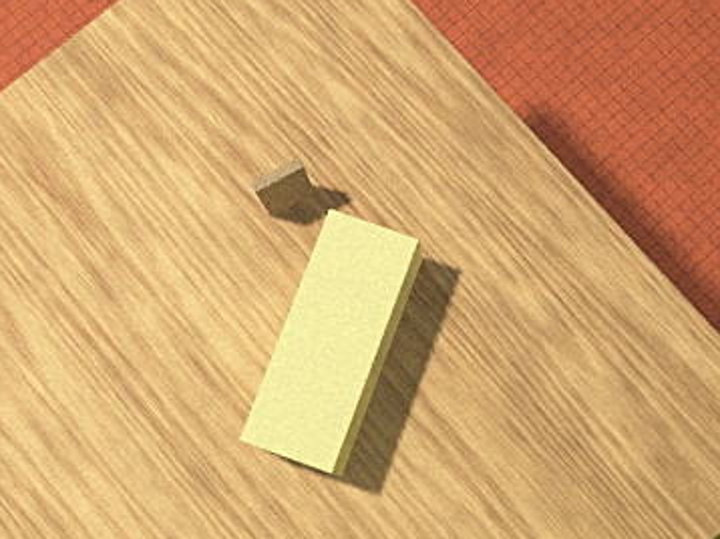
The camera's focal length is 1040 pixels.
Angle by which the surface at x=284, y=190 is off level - 89°
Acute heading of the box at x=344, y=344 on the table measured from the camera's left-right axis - 69°
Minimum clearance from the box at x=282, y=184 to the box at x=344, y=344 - 5.0 cm
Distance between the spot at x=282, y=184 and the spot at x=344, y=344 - 18.2 cm
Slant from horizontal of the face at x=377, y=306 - 0°
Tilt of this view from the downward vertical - 15°
